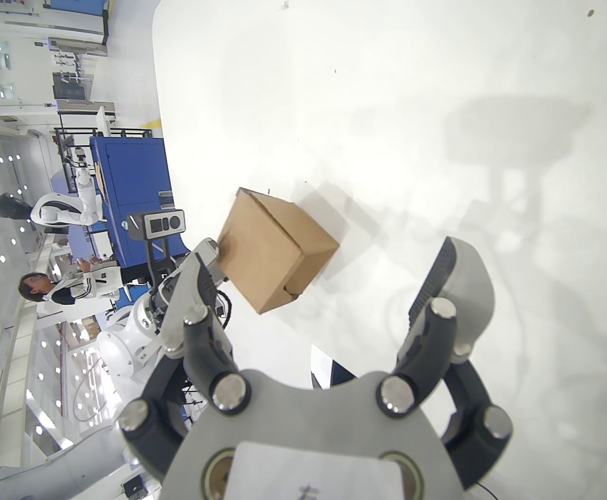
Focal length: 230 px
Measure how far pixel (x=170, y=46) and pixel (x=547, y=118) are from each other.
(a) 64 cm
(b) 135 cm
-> a
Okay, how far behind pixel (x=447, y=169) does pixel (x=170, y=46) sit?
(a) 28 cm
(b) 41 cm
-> a
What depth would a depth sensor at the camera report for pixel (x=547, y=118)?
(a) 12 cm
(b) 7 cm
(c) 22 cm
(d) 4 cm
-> a
